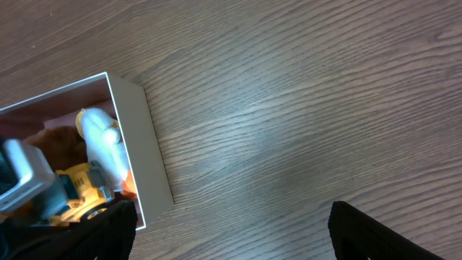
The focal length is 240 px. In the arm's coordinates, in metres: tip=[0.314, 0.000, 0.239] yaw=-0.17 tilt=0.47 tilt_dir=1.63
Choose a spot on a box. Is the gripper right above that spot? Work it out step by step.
Box: pixel (103, 91)
Going straight down, the gripper lands at: (249, 158)
Error right in the picture ≈ -0.208 m
Error up in the picture ≈ 0.095 m
Picture right, in the arm's axes = (cos(yaw), sin(yaw)) = (cos(-0.17), sin(-0.17)) = (0.986, -0.169)
Picture up, in the arm's axes = (-sin(yaw), cos(yaw)) = (0.169, 0.986)
Move = error right × picture right + error up × picture up = -0.208 × (0.986, -0.169) + 0.095 × (0.169, 0.986) = (-0.189, 0.129) m
Goal = tip + move = (0.314, 0.000) + (-0.189, 0.129) = (0.125, 0.129) m
Length of the move = √((-0.189)² + 0.129²) = 0.229 m
Lined up (within 0.02 m)? 0.229 ≥ 0.02, so no
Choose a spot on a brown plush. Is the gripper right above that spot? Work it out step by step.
Brown plush: pixel (60, 141)
Going straight down, the gripper lands at: (249, 158)
Error right in the picture ≈ -0.259 m
Error up in the picture ≈ 0.023 m
Picture right, in the arm's axes = (cos(yaw), sin(yaw)) = (cos(-0.17), sin(-0.17)) = (0.986, -0.169)
Picture up, in the arm's axes = (-sin(yaw), cos(yaw)) = (0.169, 0.986)
Move = error right × picture right + error up × picture up = -0.259 × (0.986, -0.169) + 0.023 × (0.169, 0.986) = (-0.251, 0.066) m
Goal = tip + move = (0.314, 0.000) + (-0.251, 0.066) = (0.063, 0.066) m
Length of the move = √((-0.251)² + 0.066²) = 0.260 m
Lined up (within 0.02 m)? 0.260 ≥ 0.02, so no
